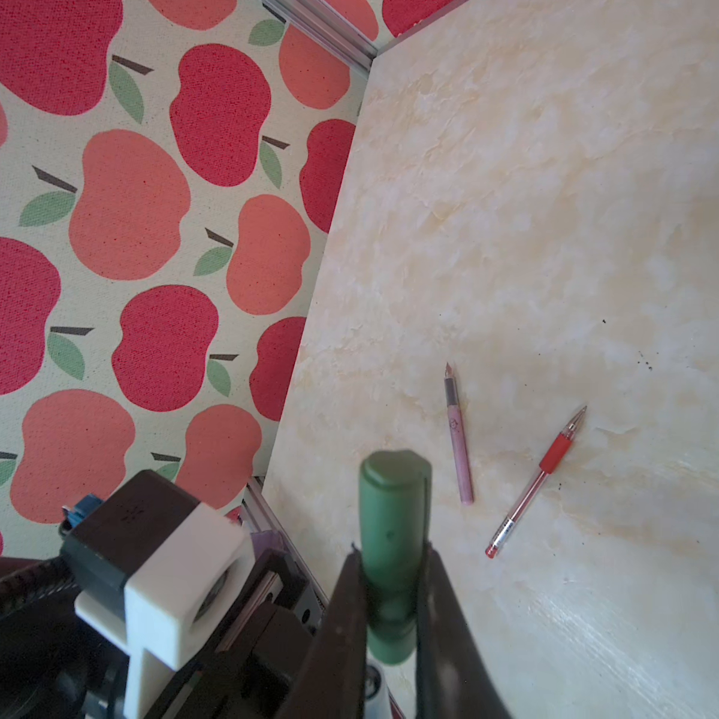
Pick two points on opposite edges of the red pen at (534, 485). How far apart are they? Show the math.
Actual span: about 13.7 cm
Opposite edges: (487, 555), (587, 407)
Span in the image = sqrt((587 - 487)^2 + (555 - 407)^2) = 179 px
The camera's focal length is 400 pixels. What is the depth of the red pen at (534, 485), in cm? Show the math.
Depth = focal length * actual span / span in the image = 400 * 13.7 / 179 = 30.6 cm
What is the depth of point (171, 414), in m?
0.639
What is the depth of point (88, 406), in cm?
57.2
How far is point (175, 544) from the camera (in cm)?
12.2
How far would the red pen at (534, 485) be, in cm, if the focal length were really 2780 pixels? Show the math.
Depth = focal length * actual span / span in the image = 2780 * 13.7 / 179 = 212.8 cm
